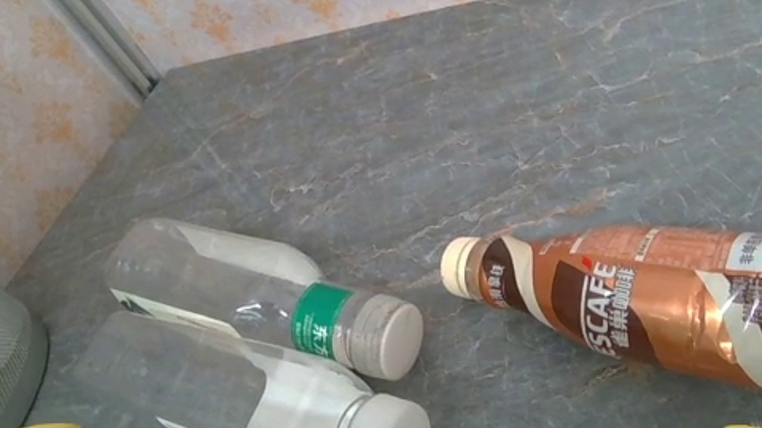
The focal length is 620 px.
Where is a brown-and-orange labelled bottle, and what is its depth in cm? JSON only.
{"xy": [694, 301], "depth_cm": 22.8}
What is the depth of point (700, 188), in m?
0.328
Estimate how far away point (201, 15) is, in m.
0.676
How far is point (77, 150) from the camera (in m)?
0.710
